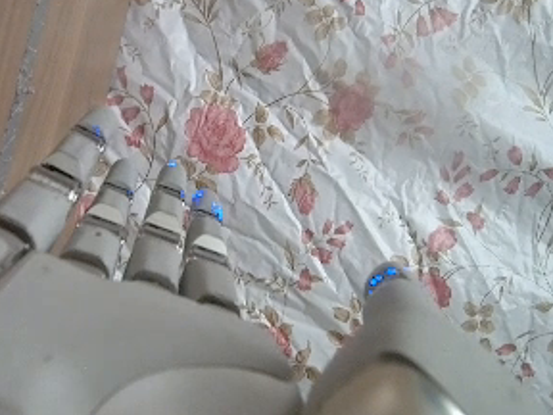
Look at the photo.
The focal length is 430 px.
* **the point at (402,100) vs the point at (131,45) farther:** the point at (402,100)
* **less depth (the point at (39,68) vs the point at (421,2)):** the point at (39,68)
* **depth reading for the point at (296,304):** 56 centimetres
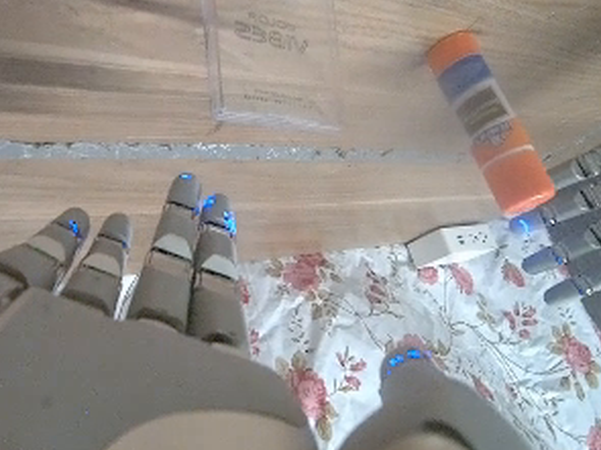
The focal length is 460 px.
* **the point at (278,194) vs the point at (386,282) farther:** the point at (386,282)
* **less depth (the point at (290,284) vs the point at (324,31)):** the point at (324,31)
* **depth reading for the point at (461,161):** 55 centimetres
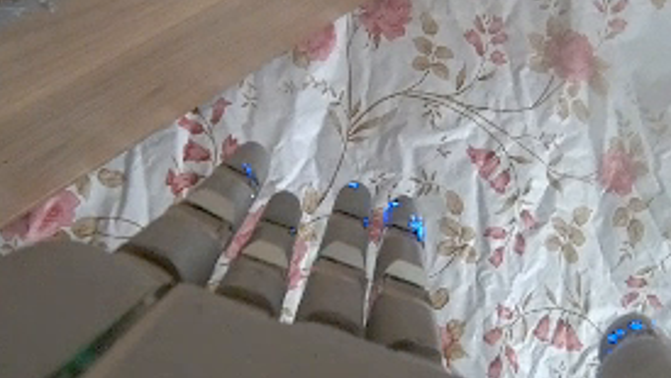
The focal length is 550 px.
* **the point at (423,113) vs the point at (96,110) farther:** the point at (423,113)
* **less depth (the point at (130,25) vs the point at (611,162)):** the point at (130,25)
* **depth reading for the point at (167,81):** 43 centimetres
